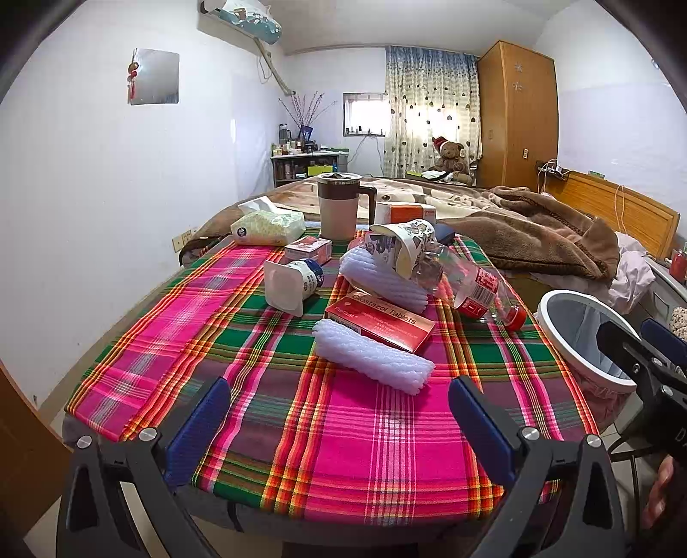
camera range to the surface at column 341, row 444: 6.8in
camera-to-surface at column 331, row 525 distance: 4.8in
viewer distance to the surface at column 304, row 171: 97.8in
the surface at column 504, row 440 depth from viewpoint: 2.4in
